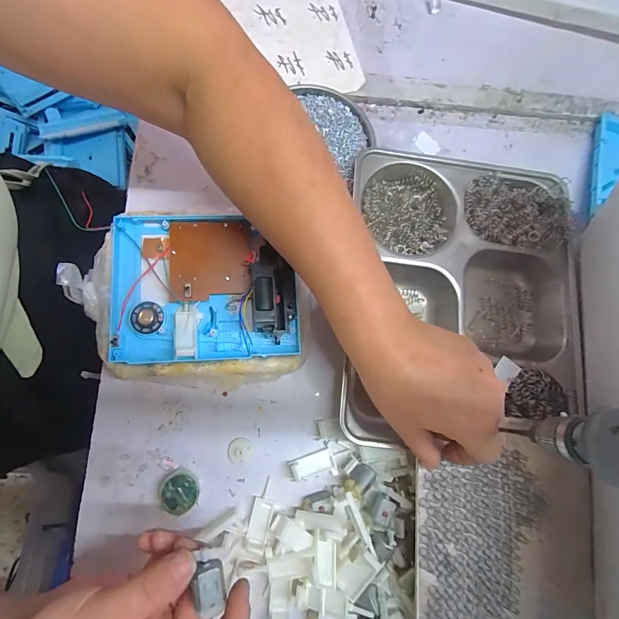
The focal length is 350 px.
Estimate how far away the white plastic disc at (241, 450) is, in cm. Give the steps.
Edge pixels: (239, 437), (239, 463)
Real size ≈ 2.4 cm
Size in the image = 463 − 437 = 26 px
Distance = focal length × real size / size in the image = 350 × 2.4 / 26 = 32.3 cm
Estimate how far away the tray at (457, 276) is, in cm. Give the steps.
Edge pixels: (397, 150), (397, 444)
Real size ≈ 29.1 cm
Size in the image = 444 − 150 = 294 px
Distance = focal length × real size / size in the image = 350 × 29.1 / 294 = 34.6 cm
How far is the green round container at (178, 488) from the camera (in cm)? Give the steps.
Edge pixels: (178, 467), (178, 516)
Real size ≈ 4.2 cm
Size in the image = 516 − 467 = 49 px
Distance = focal length × real size / size in the image = 350 × 4.2 / 49 = 30.0 cm
